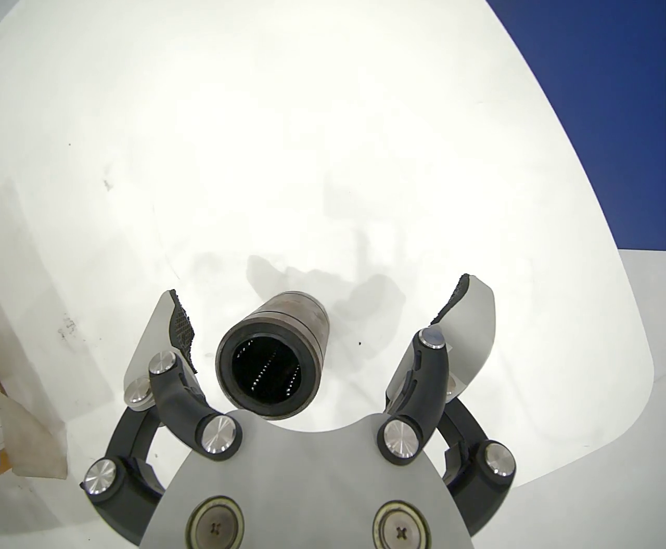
(1) Estimate the distance that separates point [440, 366] and point [525, 62]. In centimetres, please. A rough figure will do.
Solution: Looks like 21 centimeters.
(2) If you measured straight from point [292, 210] to point [151, 143] with a ruler, what would you get in centimetres? A rough figure will do.
Solution: Approximately 12 centimeters.
(3) How far from point [221, 522] is point [315, 256] in centimetres? A rough figure will do.
Solution: roughly 15 centimeters
(4) What depth would a depth sensor at the camera report for point [151, 143] in centimetres? A rough figure will do.
Solution: Roughly 19 centimeters.
